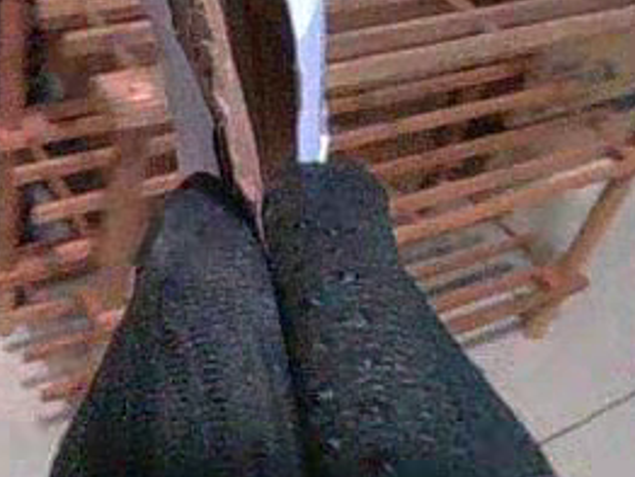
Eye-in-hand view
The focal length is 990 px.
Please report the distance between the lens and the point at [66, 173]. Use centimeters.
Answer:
About 77.4 centimetres from the camera.
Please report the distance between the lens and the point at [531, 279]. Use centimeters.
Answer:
About 108.1 centimetres from the camera.
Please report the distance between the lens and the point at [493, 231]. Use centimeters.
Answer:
About 120.4 centimetres from the camera.
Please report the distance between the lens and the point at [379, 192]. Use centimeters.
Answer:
About 9.2 centimetres from the camera.
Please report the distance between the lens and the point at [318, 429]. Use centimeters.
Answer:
About 6.7 centimetres from the camera.
